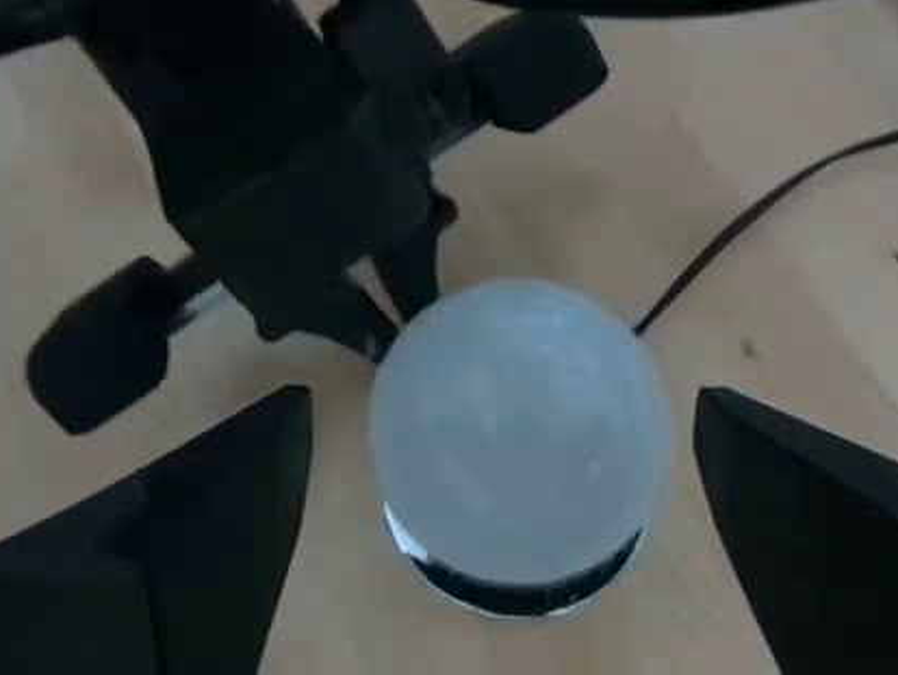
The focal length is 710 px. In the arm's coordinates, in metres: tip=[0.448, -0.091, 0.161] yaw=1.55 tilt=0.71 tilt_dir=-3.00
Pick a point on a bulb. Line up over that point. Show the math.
Bulb: at (519, 415)
Spot straight below the gripper: (505, 427)
Gap right in the picture ~ 0.003 m
Gap up in the picture ~ 0.002 m
Picture right, in the arm's axes = (cos(yaw), sin(yaw)) = (cos(1.55), sin(1.55)) = (0.021, 1.000)
Picture up, in the arm's axes = (-sin(yaw), cos(yaw)) = (-1.000, 0.021)
Move = gap right * picture right + gap up * picture up = 0.003 * (0.021, 1.000) + 0.002 * (-1.000, 0.021) = (-0.002, 0.003) m
New position = tip + move = (0.448, -0.091) + (-0.002, 0.003) = (0.446, -0.088) m
Distance to move = sqrt((-0.002)**2 + 0.003**2) = 0.004 m
Lined up already (within 0.02 m)? 0.004 < 0.02, so yes
